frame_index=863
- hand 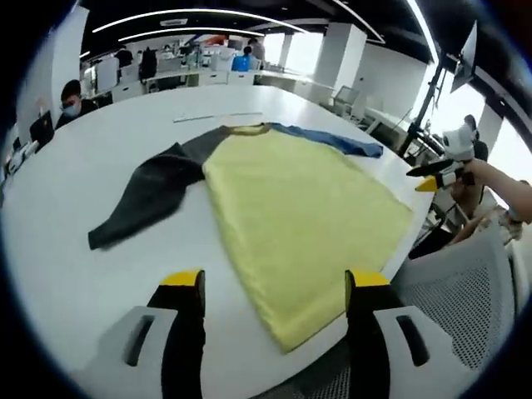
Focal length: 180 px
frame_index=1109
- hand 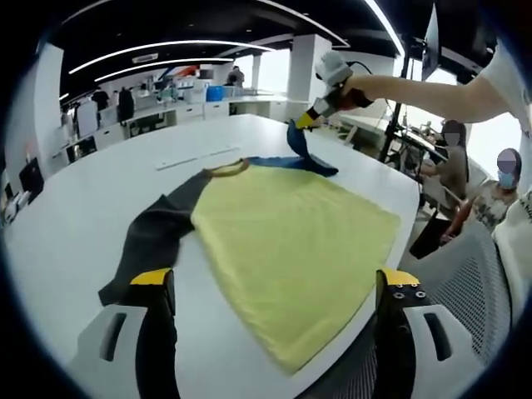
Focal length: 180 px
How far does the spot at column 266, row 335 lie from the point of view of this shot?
15.1cm

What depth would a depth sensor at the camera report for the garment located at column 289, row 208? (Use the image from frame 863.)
24.6cm

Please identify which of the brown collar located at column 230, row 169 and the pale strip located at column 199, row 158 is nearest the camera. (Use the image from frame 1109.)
the brown collar

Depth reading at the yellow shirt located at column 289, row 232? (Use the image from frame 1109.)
28.2cm

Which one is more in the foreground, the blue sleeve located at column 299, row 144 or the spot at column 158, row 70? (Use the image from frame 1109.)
the blue sleeve located at column 299, row 144

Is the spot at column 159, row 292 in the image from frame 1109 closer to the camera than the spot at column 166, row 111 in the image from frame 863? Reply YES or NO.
YES

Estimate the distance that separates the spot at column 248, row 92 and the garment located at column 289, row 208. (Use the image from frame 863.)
83.2cm

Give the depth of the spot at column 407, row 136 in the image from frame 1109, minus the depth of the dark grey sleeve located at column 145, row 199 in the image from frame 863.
37.5cm

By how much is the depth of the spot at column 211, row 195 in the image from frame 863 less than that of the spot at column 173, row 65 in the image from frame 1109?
425.2cm

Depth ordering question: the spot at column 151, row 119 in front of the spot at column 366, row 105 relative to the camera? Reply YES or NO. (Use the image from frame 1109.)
NO

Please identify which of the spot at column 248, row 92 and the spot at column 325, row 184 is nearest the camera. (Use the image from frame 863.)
the spot at column 325, row 184

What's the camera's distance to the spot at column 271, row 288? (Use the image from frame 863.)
16.3cm

